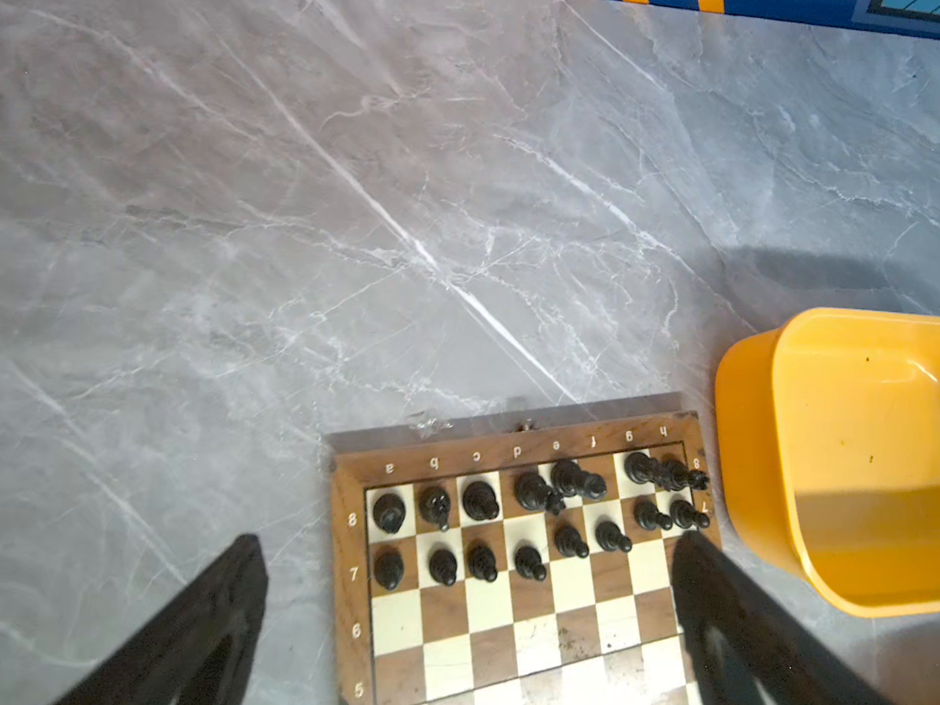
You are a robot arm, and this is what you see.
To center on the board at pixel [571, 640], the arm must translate right.
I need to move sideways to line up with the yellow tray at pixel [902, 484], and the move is 33.6 cm right.
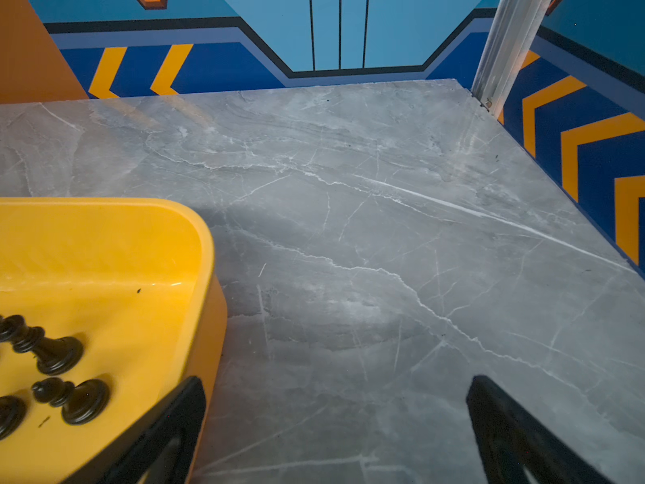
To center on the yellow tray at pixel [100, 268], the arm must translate left.
